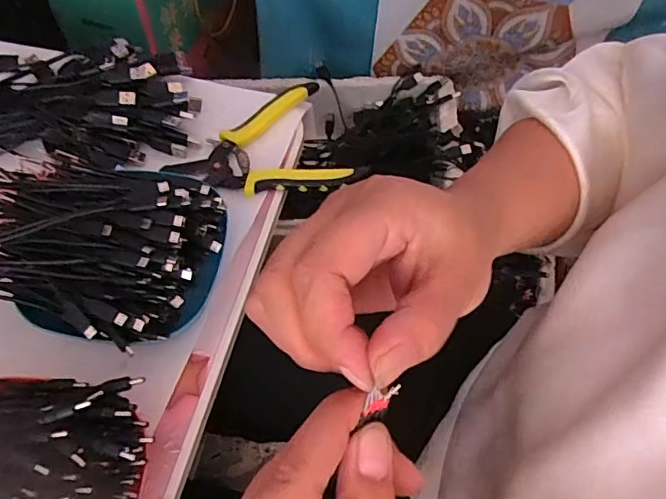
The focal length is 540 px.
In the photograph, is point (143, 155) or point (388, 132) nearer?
point (143, 155)

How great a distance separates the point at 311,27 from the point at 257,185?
0.451 meters

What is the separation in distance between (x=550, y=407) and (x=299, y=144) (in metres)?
0.316

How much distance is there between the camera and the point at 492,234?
246 millimetres

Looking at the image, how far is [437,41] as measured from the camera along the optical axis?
778mm

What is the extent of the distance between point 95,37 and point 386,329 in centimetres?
77.6

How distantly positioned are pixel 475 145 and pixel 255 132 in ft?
1.114

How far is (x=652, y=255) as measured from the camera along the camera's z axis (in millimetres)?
244

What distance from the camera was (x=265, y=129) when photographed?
477 millimetres

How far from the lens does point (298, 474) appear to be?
0.163 metres

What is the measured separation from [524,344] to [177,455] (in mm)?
224

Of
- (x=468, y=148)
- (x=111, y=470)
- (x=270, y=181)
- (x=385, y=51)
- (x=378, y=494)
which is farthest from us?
(x=385, y=51)

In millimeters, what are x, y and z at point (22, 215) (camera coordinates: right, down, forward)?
(-209, -23, 358)

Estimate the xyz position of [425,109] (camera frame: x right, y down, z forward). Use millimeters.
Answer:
(134, -202, 779)

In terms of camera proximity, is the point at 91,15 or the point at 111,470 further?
the point at 91,15

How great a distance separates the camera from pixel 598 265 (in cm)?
26.5

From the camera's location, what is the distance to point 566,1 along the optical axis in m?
0.694

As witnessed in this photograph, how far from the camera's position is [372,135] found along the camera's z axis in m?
0.751

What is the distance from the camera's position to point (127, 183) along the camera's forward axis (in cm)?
36.9

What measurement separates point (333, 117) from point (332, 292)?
0.698m

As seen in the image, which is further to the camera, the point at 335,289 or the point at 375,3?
the point at 375,3

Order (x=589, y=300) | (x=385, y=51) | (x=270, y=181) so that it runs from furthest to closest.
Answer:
(x=385, y=51) → (x=270, y=181) → (x=589, y=300)

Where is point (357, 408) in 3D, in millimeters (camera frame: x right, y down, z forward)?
(8, 53, 181)
